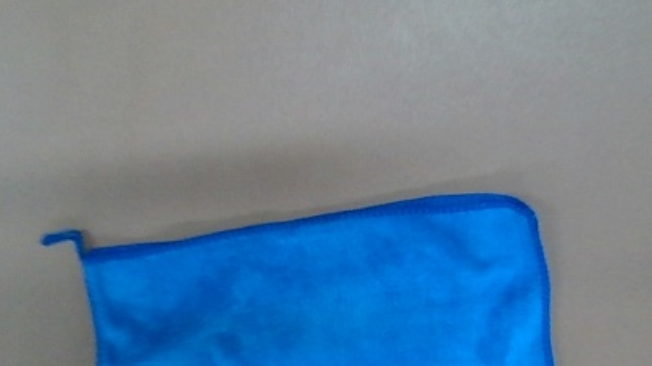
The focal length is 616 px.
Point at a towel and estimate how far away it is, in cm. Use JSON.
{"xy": [324, 328], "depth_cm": 40.5}
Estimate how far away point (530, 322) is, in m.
0.40
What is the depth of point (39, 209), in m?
0.39
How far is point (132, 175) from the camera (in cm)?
37.9
